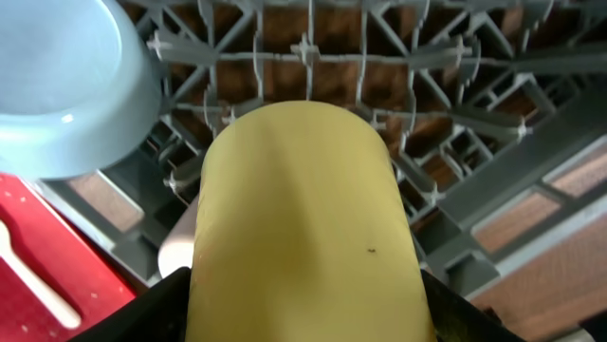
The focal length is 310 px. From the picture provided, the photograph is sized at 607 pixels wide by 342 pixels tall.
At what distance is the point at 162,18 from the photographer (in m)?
0.224

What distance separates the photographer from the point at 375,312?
0.067m

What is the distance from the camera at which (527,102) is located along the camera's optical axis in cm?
23.6

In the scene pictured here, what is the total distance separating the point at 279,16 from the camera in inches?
9.06

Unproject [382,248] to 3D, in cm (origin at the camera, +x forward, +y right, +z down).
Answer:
(7.5, 2.0, 1.9)

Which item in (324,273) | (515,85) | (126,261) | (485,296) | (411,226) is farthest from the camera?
(485,296)

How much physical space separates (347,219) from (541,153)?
201 mm

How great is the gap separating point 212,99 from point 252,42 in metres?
0.052

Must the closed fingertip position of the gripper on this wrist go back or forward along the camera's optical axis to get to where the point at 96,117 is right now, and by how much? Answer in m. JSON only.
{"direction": "forward", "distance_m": 0.056}

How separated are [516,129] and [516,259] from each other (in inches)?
2.83

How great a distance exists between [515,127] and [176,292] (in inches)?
6.58

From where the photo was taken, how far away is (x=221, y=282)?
71 mm

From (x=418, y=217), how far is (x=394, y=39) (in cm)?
13.9

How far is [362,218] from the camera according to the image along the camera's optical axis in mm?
77

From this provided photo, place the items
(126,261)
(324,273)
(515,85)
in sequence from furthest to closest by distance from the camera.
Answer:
(515,85) > (126,261) > (324,273)

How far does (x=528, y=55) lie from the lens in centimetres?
20.3

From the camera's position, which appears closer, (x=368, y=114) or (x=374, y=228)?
(x=374, y=228)

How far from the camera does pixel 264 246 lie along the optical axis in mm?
71

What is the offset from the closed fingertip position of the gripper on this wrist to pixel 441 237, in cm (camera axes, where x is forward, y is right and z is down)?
(12.7, 10.2, 1.3)

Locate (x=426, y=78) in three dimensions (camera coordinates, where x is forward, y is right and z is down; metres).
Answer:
(0.222, 0.091, -0.067)

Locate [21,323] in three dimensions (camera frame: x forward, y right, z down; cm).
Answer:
(34.0, -31.0, 17.0)

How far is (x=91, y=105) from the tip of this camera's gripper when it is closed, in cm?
13.2

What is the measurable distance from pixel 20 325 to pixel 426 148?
0.464m

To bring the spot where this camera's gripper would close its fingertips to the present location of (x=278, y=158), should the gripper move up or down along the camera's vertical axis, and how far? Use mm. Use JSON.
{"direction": "up", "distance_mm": 38}

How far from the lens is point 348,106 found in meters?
0.243

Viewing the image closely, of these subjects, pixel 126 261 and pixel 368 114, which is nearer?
pixel 126 261

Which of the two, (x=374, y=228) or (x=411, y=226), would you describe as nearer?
(x=374, y=228)
